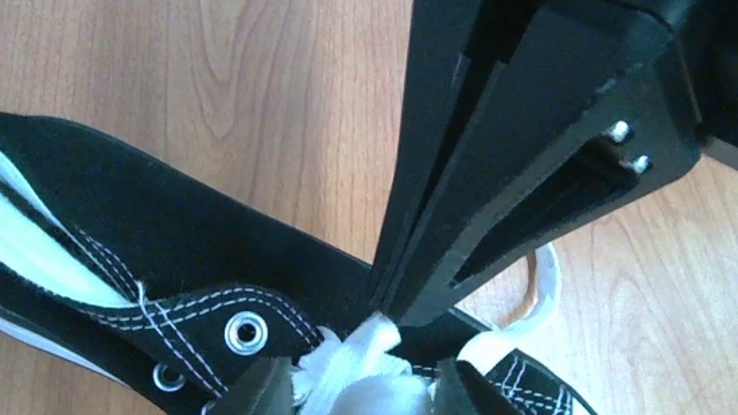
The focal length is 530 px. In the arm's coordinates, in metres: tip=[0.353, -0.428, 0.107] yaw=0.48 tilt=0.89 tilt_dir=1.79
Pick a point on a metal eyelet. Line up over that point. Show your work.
Metal eyelet: at (245, 328)
Spot straight below the gripper: (353, 394)
Offset right in the picture ≈ -0.019 m
Offset up in the picture ≈ 0.017 m
Picture right, in the arm's axes = (cos(yaw), sin(yaw)) = (cos(0.48), sin(0.48)) = (0.887, 0.462)
Picture up, in the arm's axes = (-sin(yaw), cos(yaw)) = (-0.462, 0.887)
Move = offset right × picture right + offset up × picture up = -0.019 × (0.887, 0.462) + 0.017 × (-0.462, 0.887) = (-0.025, 0.006) m
Goal = tip + move = (0.353, -0.428) + (-0.025, 0.006) = (0.328, -0.422) m
Length of the move = √((-0.025)² + 0.006²) = 0.026 m
Lined up before the move (within 0.02 m)? 0.026 ≥ 0.02, so no
